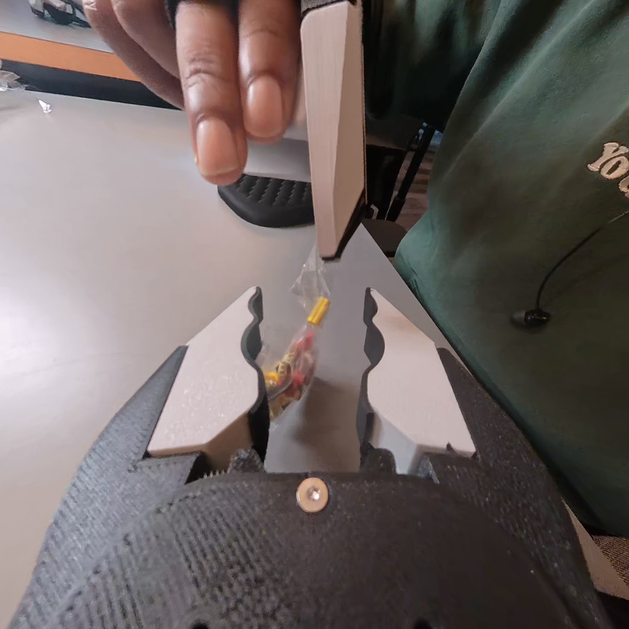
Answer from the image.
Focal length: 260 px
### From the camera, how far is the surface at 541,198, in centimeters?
Approximately 19.2 cm

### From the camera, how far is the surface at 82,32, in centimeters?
Approximately 47.2 cm

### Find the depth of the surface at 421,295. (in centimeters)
Approximately 28.7 cm

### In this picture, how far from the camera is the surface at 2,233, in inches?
Approximately 9.0 in

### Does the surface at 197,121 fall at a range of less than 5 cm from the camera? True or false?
False

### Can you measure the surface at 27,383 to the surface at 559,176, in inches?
Approximately 14.7 in

